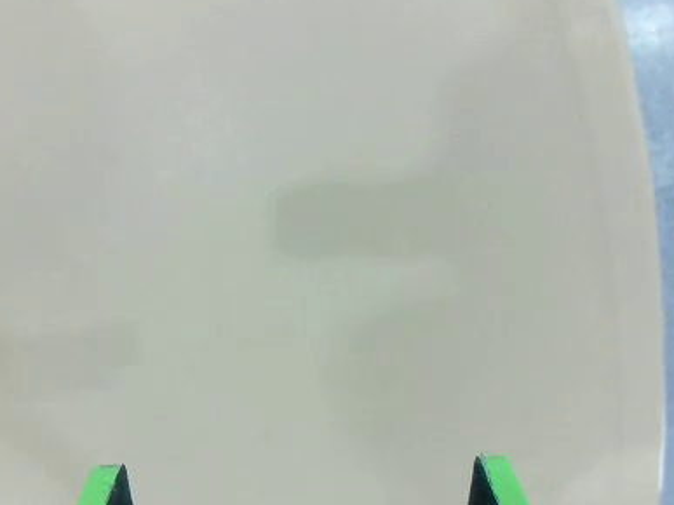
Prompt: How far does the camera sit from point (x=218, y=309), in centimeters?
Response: 29.8

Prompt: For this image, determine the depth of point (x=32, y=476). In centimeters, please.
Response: 33.4

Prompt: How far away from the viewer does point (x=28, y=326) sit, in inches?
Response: 11.9

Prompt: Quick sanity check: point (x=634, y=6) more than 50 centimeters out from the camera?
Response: yes

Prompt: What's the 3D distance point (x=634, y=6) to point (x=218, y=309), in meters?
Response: 1.115

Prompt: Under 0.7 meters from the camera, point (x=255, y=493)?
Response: yes

